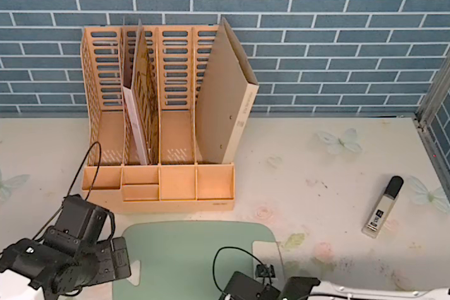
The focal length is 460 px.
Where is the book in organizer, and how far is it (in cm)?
(139, 100), 91.1 cm
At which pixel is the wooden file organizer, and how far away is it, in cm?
(141, 108), 92.4 cm
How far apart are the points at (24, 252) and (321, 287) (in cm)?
38.2
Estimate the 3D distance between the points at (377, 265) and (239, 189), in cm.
33.4
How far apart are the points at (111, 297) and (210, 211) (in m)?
0.28
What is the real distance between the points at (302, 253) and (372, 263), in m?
0.14
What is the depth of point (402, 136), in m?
1.21
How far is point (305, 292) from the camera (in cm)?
62.0
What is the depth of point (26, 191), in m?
1.09
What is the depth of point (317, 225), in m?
1.02
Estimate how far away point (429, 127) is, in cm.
127.9
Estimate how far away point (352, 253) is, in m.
0.98
